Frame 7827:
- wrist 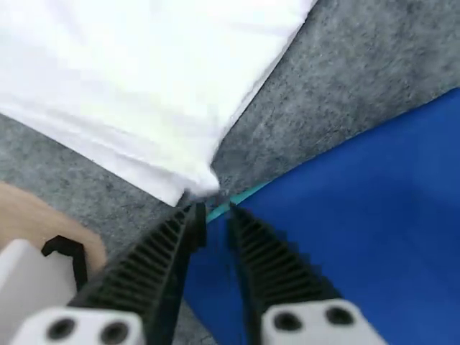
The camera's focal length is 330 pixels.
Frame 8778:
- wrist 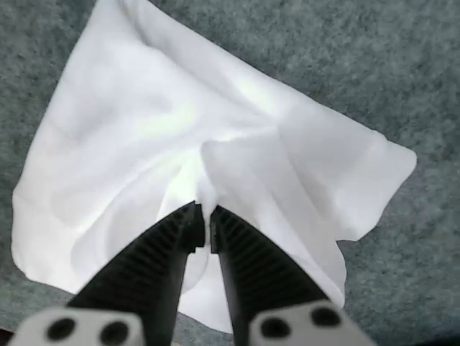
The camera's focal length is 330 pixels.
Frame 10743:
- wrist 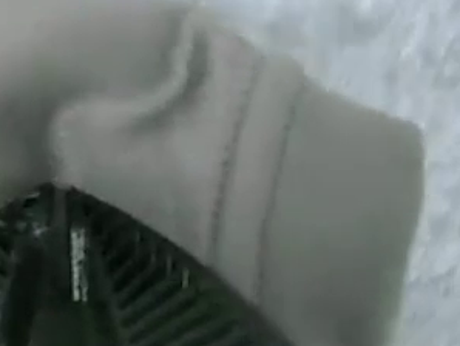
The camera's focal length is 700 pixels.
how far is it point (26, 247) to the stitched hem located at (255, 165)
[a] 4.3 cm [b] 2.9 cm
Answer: [a]
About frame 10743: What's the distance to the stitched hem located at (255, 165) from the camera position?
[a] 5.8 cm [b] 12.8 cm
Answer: [b]
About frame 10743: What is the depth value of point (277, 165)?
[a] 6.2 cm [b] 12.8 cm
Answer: [b]
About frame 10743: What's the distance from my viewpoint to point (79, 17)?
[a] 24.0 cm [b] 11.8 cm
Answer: [b]
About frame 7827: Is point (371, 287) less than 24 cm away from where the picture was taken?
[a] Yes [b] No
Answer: [a]
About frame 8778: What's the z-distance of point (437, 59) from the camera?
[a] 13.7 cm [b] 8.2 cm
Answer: [a]
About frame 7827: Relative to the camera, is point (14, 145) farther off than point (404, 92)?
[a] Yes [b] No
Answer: [b]
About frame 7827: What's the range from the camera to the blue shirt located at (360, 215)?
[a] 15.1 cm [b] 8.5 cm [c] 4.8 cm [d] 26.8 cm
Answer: [a]
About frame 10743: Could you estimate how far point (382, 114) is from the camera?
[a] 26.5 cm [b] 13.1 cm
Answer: [b]
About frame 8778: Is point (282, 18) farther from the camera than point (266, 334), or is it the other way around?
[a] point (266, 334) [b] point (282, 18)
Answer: [b]
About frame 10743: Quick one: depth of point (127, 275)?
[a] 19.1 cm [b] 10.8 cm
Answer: [b]
